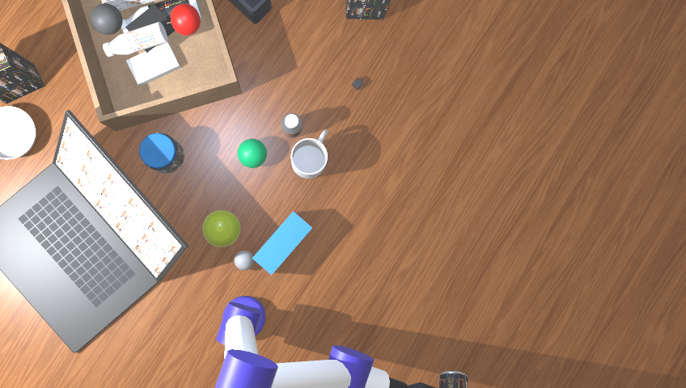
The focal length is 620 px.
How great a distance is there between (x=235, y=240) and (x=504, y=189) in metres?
0.643

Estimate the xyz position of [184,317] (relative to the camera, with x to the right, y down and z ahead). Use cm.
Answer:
(-36.0, 28.0, 139.4)

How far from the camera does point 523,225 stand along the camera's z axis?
146.4 centimetres

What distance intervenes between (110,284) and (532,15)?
1176mm

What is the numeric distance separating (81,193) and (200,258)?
0.986 ft

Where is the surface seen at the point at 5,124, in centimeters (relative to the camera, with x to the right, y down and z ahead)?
(-76.1, -15.6, 138.6)

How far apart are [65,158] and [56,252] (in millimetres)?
215

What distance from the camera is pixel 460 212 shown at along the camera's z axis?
1.455 metres

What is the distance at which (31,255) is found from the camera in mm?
1367

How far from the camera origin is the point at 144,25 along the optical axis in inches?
53.52

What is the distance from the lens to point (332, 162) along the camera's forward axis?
1.441 m

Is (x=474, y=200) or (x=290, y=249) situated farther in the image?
(x=474, y=200)

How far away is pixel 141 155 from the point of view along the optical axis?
1312mm

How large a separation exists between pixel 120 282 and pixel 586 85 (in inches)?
46.96

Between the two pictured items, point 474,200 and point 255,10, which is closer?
point 255,10

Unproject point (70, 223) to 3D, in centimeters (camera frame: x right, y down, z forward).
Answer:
(-60.9, 6.6, 137.6)

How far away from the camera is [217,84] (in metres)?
1.312

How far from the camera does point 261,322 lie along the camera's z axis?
54.01 inches

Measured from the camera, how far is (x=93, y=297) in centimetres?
137.0

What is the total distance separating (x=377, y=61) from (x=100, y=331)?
882 millimetres
